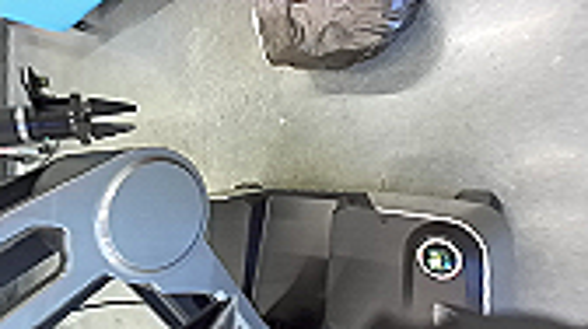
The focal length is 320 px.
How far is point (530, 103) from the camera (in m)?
0.594
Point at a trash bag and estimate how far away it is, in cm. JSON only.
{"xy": [320, 33], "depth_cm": 64.6}
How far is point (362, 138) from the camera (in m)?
0.786
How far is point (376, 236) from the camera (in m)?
0.484
